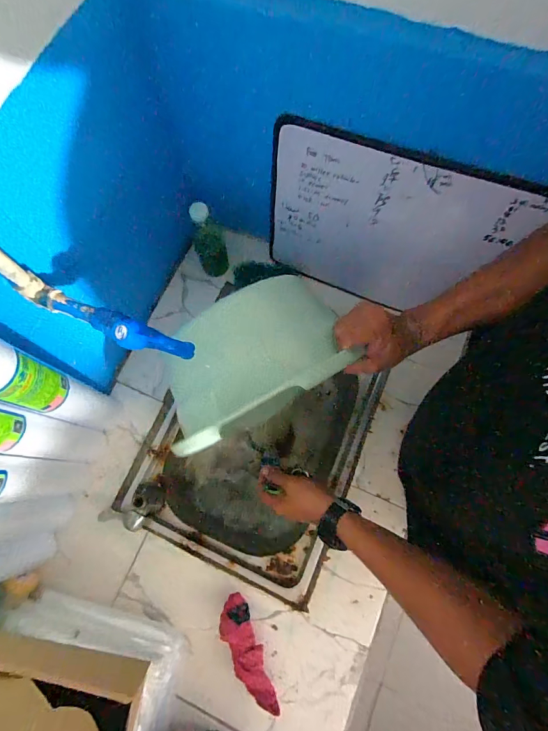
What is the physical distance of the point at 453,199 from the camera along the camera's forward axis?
0.485 m

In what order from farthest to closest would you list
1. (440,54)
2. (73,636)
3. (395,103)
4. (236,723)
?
1. (236,723)
2. (73,636)
3. (395,103)
4. (440,54)

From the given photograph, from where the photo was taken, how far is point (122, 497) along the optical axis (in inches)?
25.22

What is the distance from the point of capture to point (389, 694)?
44.81 inches

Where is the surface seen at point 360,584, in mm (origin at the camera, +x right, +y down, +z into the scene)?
(139, 356, 584)

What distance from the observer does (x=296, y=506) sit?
540 millimetres

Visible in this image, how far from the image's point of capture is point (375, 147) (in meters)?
0.469

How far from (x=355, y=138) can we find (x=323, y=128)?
4.3 centimetres

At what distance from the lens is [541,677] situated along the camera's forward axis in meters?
0.309

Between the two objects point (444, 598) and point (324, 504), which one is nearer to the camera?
point (444, 598)

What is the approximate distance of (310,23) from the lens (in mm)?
395

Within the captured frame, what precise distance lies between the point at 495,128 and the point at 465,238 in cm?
15.2

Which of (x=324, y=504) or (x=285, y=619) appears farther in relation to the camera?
(x=285, y=619)

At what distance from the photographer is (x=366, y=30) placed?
38.4 centimetres

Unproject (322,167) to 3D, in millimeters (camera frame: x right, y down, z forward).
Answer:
(67, -279, 521)

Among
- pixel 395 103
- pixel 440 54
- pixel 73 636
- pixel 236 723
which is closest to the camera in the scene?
pixel 440 54

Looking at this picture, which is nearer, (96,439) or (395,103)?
(395,103)

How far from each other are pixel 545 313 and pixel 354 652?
555mm

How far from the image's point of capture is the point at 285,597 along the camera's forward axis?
583mm

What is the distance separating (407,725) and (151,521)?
1.166m

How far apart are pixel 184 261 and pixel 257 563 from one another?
0.577 m

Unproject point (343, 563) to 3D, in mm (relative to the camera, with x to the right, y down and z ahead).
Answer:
(113, 328, 594)

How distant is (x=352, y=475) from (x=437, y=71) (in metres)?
0.558
